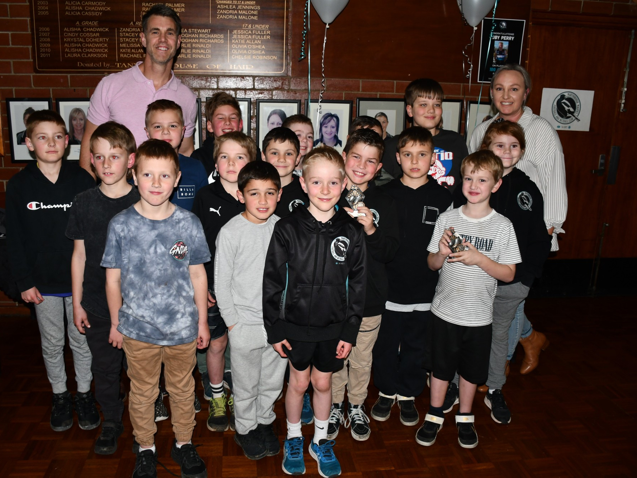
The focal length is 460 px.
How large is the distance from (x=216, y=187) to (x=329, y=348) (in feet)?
3.52

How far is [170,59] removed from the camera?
10.2 ft

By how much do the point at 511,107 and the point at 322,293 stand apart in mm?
1886

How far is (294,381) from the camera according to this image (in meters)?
2.31

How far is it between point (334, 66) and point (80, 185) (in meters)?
2.54

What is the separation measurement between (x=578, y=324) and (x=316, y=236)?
3.28 meters

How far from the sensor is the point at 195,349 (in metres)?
2.28

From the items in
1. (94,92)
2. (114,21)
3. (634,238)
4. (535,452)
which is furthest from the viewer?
(634,238)

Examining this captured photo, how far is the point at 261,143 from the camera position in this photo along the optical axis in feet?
14.1

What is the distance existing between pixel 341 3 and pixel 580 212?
3.31 metres

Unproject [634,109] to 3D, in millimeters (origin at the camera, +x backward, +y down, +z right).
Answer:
(-4891, -1355, 3301)

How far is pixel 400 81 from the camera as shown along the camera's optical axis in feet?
14.1

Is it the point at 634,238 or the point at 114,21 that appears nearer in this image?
the point at 114,21

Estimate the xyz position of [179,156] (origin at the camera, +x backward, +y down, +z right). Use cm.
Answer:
(-285, -51, -87)

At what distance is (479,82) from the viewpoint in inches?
175

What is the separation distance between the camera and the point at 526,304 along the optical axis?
4.76 m

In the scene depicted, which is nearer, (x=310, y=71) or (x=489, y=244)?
(x=489, y=244)

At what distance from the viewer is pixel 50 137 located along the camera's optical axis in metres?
2.47

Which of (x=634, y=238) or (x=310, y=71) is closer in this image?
(x=310, y=71)

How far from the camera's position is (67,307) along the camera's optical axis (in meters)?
2.63

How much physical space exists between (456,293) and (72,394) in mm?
2491

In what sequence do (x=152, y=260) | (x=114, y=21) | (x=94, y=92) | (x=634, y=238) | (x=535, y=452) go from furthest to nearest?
(x=634, y=238), (x=114, y=21), (x=94, y=92), (x=535, y=452), (x=152, y=260)

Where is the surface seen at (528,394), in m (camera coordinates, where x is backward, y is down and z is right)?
(-3.14, 1.05, 1.41)
